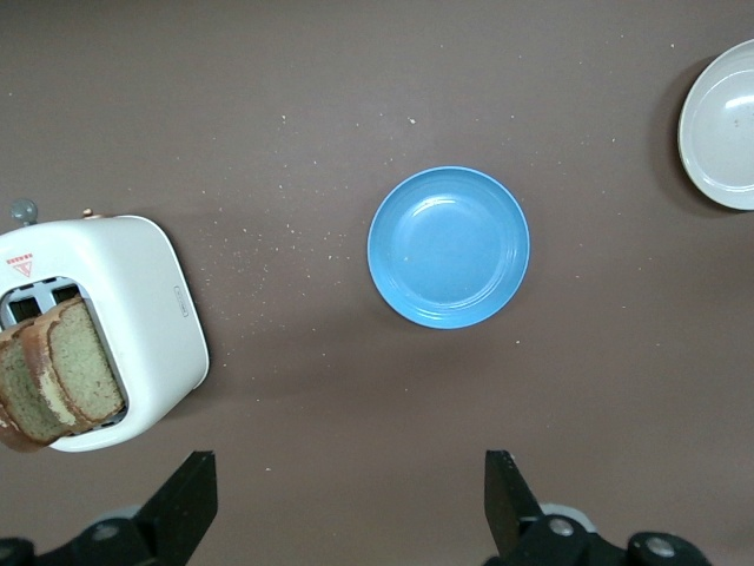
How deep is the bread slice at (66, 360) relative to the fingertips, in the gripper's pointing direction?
21.0 cm from the fingertips.

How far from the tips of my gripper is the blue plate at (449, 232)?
About 43.4 cm from the blue plate at (449, 232).

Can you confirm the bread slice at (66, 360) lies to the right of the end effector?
No

